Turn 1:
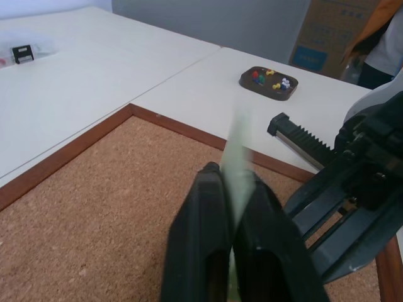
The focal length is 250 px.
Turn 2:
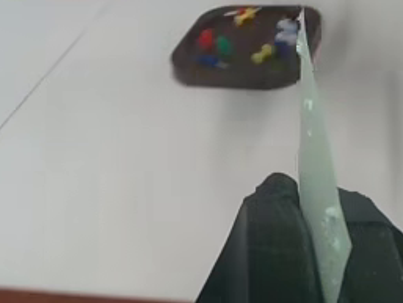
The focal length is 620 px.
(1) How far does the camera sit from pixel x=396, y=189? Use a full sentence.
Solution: Pixel x=396, y=189 sits 31.9 cm from the camera.
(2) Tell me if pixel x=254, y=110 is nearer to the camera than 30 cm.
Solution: No.
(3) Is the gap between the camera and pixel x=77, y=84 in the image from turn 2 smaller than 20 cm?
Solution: No.
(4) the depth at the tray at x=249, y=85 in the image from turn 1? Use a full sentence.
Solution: The range from the camera to the tray at x=249, y=85 in the image from turn 1 is 38.3 cm.
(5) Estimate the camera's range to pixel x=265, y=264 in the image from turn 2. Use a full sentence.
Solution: From where the picture was taken, pixel x=265, y=264 in the image from turn 2 is about 6.9 cm away.
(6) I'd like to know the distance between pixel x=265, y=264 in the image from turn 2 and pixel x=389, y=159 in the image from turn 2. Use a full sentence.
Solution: The direct distance between pixel x=265, y=264 in the image from turn 2 and pixel x=389, y=159 in the image from turn 2 works out to 28.5 cm.
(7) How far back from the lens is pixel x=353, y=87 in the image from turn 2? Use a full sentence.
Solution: The range from the camera to pixel x=353, y=87 in the image from turn 2 is 39.9 cm.
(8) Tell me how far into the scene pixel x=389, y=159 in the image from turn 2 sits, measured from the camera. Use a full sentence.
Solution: Pixel x=389, y=159 in the image from turn 2 lies at roughly 33.7 cm from the camera.
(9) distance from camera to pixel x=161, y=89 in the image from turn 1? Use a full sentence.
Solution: The distance between the lens and pixel x=161, y=89 in the image from turn 1 is 34.8 cm.
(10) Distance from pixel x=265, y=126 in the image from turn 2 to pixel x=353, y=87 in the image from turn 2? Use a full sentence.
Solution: Pixel x=265, y=126 in the image from turn 2 lies at a distance from pixel x=353, y=87 in the image from turn 2 of about 6.6 cm.
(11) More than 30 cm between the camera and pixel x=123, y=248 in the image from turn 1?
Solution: No.
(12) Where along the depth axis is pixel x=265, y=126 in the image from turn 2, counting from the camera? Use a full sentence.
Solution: The estimated depth of pixel x=265, y=126 in the image from turn 2 from the camera is 38.5 cm.
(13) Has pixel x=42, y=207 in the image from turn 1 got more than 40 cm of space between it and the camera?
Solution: No.
